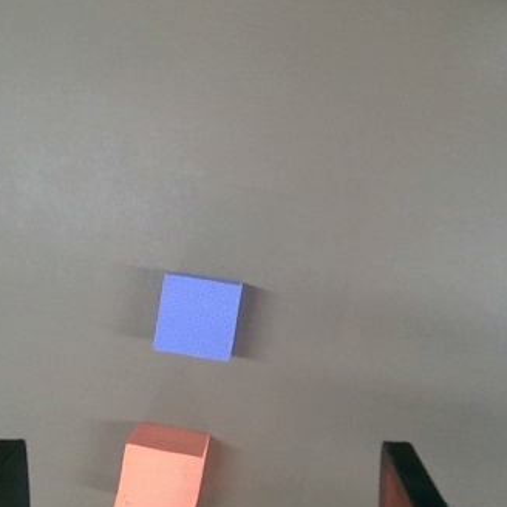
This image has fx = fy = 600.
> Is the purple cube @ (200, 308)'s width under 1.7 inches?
no
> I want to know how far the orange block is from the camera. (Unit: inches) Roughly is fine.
18 inches
